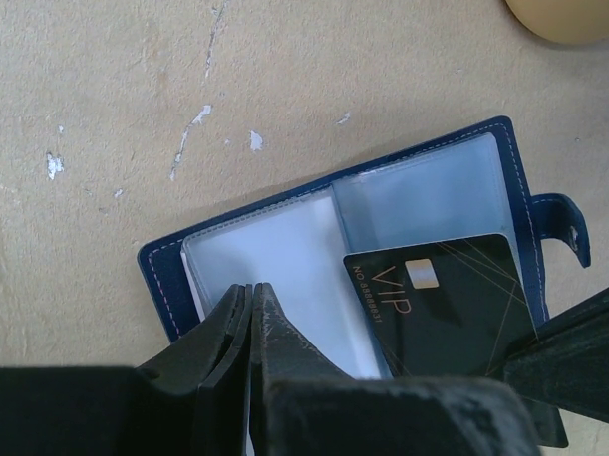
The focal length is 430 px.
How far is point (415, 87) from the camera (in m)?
0.175
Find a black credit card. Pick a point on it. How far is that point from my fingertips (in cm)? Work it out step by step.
Where the fingertips would meet: at (253, 293), depth ≈ 14.8 cm
Black credit card: at (441, 294), depth ≈ 14.2 cm
Ahead = object depth - fingertip depth = 14.2 - 14.8 = -0.6 cm
Right of the fingertips ≈ 6.3 cm
Down from the fingertips ≈ -0.1 cm
Distance = √(ahead² + right² + down²) = √((-0.6)² + 6.3² + (-0.1)²) = 6.3 cm
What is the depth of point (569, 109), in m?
0.195
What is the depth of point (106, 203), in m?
0.151
